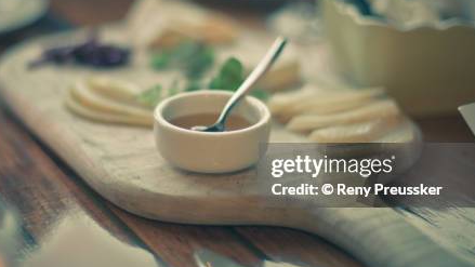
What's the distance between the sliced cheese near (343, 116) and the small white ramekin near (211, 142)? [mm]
109 millimeters

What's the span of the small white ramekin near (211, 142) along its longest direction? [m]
0.069 meters

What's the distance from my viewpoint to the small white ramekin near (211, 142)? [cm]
65.5 centimeters

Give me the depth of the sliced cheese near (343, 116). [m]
0.719 meters

